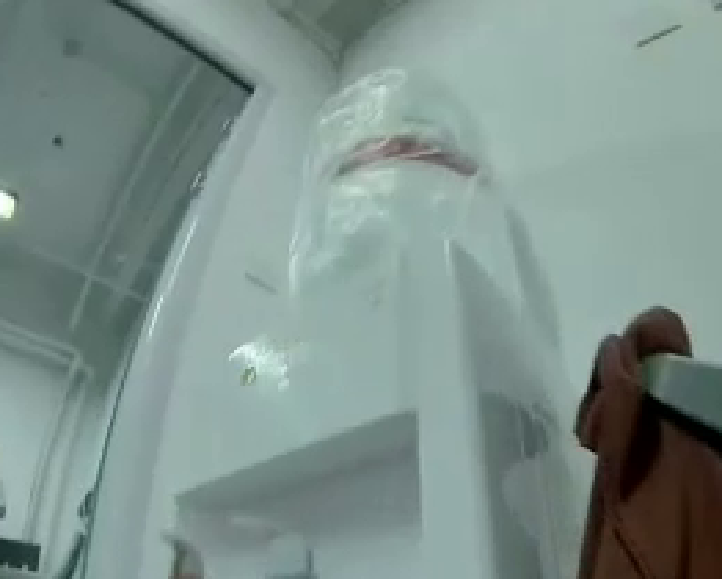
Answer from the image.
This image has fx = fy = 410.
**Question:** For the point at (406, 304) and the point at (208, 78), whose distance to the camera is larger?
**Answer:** The point at (208, 78)

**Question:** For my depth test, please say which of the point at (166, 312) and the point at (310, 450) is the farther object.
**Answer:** The point at (166, 312)

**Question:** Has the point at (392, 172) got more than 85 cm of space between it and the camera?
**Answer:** No

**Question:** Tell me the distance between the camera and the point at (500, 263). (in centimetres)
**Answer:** 39.4 cm

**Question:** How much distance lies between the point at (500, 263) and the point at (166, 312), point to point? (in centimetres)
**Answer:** 75.1 cm

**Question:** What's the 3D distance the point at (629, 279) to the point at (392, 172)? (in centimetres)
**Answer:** 28.6 cm

